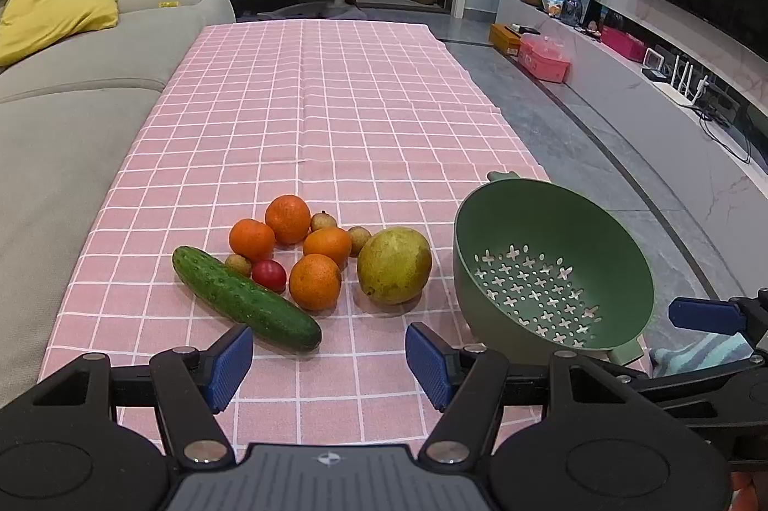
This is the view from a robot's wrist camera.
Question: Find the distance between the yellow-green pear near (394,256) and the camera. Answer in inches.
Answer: 12.9

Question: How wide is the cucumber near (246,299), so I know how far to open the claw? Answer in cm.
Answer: 3.6

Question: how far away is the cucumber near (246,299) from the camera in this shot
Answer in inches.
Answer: 12.5

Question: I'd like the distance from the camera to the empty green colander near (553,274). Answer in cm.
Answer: 38.6

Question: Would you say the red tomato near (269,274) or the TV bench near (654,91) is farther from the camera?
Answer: TV bench

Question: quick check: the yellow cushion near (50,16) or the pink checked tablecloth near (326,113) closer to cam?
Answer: pink checked tablecloth

